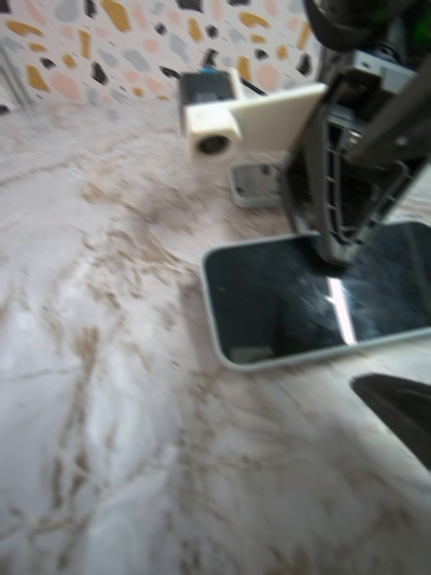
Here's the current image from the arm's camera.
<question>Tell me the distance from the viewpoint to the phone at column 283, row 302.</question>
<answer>About 13.2 cm</answer>
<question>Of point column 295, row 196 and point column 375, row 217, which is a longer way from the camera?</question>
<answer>Point column 295, row 196</answer>
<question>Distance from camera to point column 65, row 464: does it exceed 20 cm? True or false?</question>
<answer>False</answer>
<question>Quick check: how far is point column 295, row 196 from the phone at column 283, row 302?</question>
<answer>About 9.0 cm</answer>
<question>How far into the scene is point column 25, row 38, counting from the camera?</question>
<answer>About 56.0 cm</answer>
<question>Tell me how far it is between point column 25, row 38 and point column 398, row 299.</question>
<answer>About 91.3 cm</answer>
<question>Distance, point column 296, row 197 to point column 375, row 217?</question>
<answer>About 5.6 cm</answer>
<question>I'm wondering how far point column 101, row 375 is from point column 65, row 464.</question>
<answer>About 3.6 cm</answer>
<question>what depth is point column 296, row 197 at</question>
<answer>About 17.5 cm</answer>
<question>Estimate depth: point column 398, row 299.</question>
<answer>About 13.2 cm</answer>
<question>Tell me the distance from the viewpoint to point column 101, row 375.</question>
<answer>About 12.9 cm</answer>
